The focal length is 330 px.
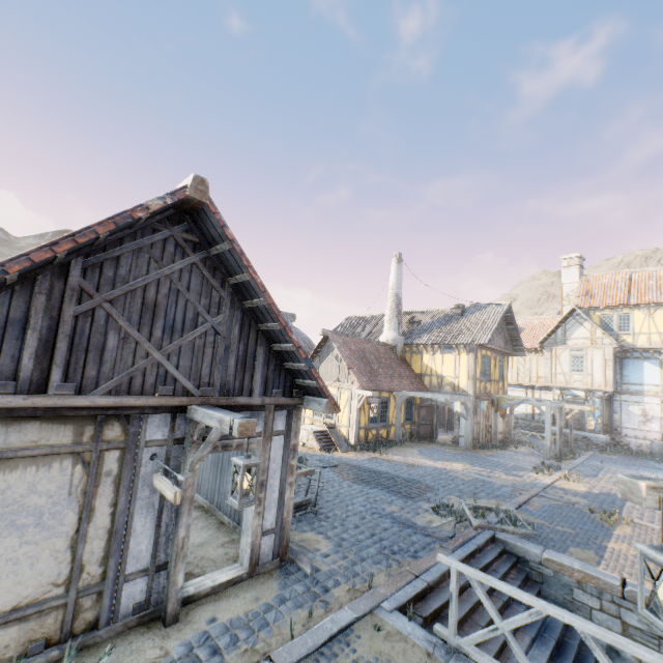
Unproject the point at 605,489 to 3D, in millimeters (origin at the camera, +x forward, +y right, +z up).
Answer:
(13070, 10803, -6229)

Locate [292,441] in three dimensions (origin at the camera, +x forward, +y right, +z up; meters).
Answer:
(6.52, -0.76, -2.17)

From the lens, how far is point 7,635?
3682 mm

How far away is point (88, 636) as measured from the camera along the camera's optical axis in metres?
4.14

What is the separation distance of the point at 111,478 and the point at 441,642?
5.13 m

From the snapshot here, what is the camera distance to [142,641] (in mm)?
4289

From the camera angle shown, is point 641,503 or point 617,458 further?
point 617,458

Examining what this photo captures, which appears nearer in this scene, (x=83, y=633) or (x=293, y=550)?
(x=83, y=633)

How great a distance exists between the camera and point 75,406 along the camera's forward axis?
3898 millimetres

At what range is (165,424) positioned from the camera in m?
4.88

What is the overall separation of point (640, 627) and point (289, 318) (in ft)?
43.3

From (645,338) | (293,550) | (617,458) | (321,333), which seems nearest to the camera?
(293,550)

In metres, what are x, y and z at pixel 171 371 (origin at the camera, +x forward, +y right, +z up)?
(4.68, -2.26, -0.56)

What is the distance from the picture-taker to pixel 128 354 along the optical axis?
4344 mm

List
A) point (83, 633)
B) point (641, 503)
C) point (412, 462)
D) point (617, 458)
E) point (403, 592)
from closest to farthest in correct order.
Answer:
point (641, 503), point (83, 633), point (403, 592), point (412, 462), point (617, 458)

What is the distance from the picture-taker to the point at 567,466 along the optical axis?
53.1 ft

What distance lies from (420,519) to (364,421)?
26.4 feet

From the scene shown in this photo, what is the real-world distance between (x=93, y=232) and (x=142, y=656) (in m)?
5.10

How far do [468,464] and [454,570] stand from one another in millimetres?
11757

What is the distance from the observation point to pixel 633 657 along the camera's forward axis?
6.38 m

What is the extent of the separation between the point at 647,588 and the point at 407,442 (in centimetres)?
1266

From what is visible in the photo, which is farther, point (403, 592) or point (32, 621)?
point (403, 592)

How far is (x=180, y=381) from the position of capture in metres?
4.77
